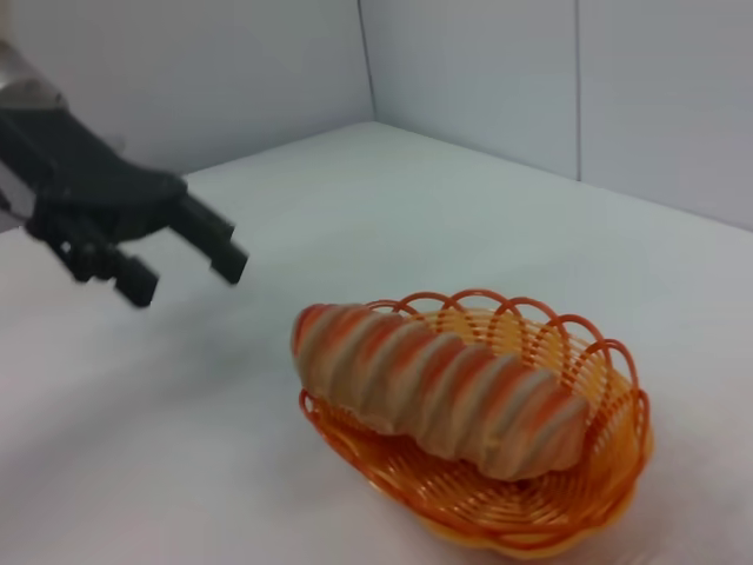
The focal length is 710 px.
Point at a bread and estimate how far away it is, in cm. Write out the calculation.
Pixel: (472, 405)
Opposite edges: (417, 442), (458, 336)
Apparent size = sqrt((458 - 417)**2 + (442 - 336)**2) = 114 px
Physical size ~ 5.6 cm
Depth = focal length * physical size / apparent size = 710 * 5.6 / 114 = 34.9 cm
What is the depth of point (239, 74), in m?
0.910
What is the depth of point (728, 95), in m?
0.515
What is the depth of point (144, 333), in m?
0.549
